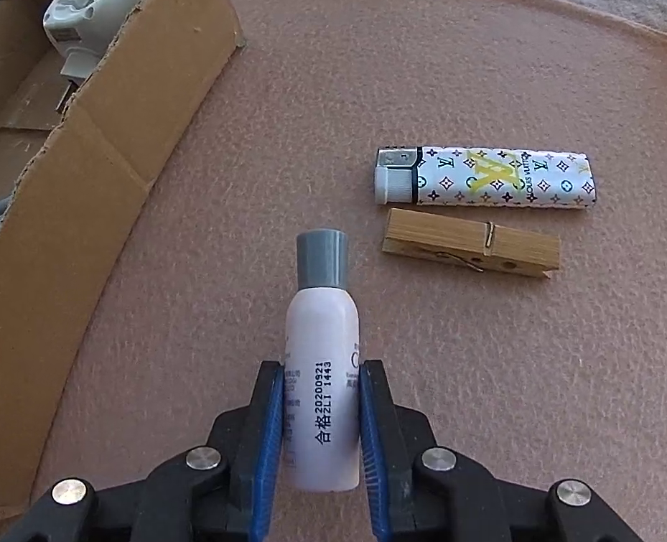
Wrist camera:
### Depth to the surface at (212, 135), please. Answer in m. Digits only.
0.179

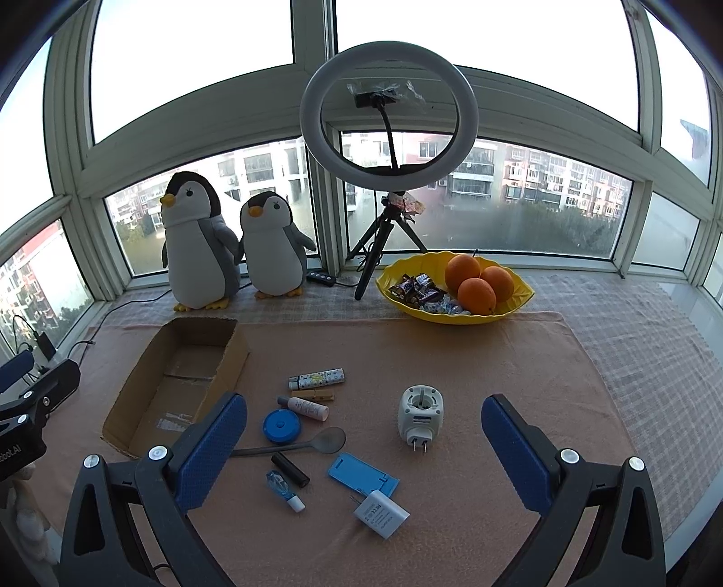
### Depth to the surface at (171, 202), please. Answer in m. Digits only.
0.412

